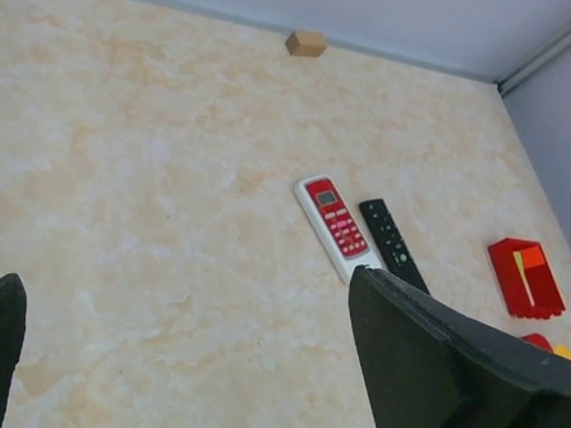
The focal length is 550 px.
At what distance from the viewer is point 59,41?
1.909 ft

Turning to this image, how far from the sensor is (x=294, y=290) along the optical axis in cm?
59.5

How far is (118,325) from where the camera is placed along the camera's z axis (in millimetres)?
476

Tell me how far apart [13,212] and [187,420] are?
24.2 centimetres

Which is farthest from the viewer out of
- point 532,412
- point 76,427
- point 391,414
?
point 76,427

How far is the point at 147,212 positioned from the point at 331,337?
0.760 ft

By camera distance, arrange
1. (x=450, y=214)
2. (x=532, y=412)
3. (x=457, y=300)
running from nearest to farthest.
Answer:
1. (x=532, y=412)
2. (x=457, y=300)
3. (x=450, y=214)

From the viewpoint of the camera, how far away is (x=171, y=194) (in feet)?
1.867

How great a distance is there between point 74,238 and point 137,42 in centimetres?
27.4

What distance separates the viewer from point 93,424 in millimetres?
428

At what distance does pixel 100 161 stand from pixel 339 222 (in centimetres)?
27.8

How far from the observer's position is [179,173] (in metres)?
0.585

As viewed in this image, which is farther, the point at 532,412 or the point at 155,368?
the point at 155,368

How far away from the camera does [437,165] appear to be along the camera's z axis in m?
0.830

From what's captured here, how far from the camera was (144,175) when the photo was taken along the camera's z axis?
1.841 feet

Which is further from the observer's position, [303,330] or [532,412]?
[303,330]

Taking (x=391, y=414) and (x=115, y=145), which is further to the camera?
(x=115, y=145)

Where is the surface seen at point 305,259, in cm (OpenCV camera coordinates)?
(1.9, 5.1, 62.3)

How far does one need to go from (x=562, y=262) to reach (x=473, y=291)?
214mm

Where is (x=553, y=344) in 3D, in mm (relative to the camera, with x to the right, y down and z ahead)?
(341, 169, 777)

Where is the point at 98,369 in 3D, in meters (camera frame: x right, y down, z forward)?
(-0.158, 0.132, 0.449)

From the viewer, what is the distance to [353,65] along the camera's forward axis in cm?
84.2
